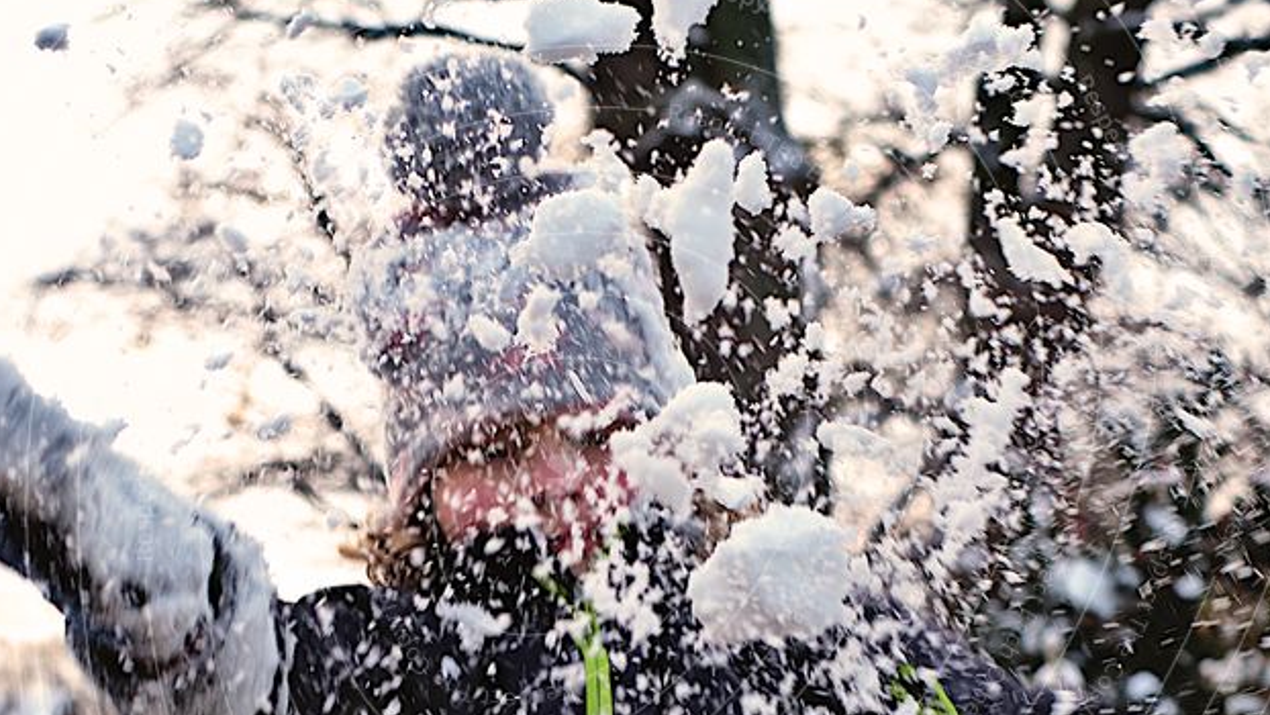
### Not the length, the width: how wide is the dark knit hat? (in m) No need to be exact. Return JSON.
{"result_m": 0.2}

### Distance of the dark knit hat from the lens? (in m) No need to be exact. Return JSON.
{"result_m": 1.3}

